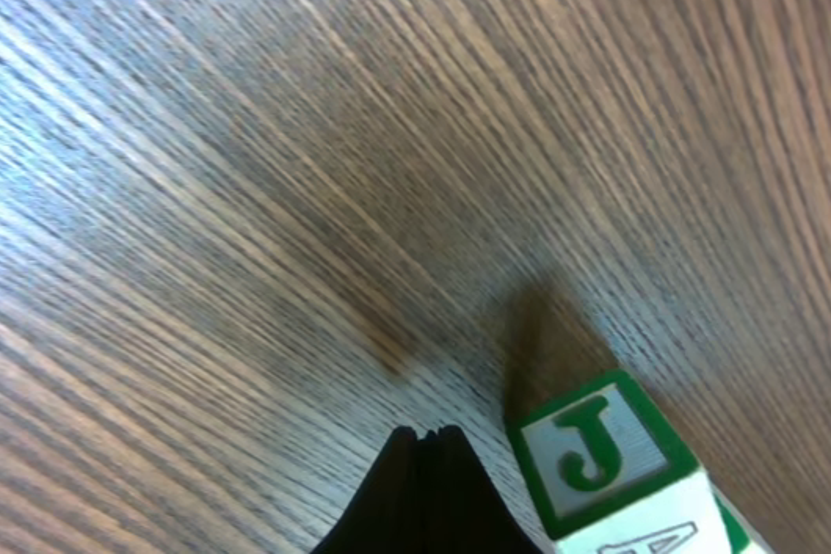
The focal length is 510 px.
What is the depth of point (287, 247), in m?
0.087
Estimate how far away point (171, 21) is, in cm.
7.0
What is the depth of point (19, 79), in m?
0.070
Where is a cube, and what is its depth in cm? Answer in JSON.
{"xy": [615, 477], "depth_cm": 9.2}
